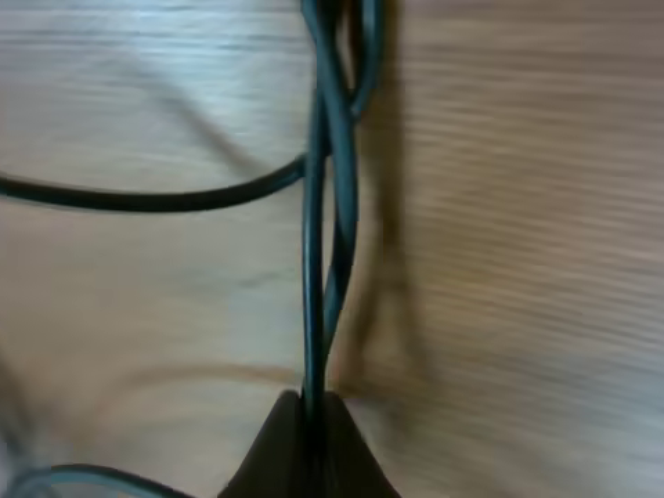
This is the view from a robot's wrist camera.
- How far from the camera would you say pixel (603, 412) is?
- About 86 millimetres.
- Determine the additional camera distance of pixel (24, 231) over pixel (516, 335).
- About 32 millimetres.
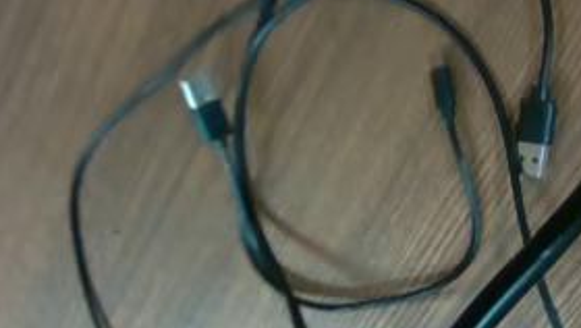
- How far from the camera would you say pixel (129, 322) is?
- About 363 millimetres.
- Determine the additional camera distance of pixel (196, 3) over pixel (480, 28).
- About 71 millimetres.
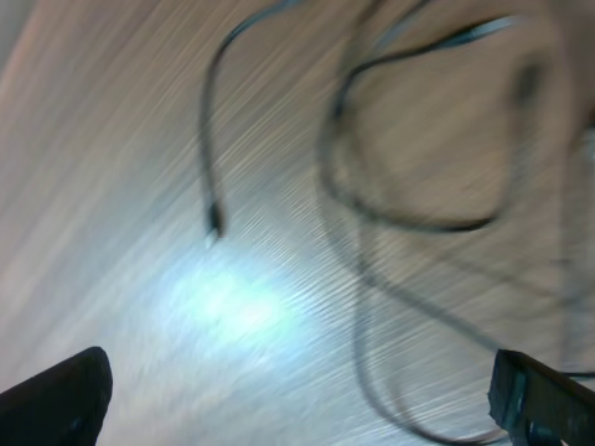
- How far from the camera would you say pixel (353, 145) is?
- About 253 millimetres.
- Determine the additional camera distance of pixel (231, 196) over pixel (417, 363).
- About 49 millimetres.
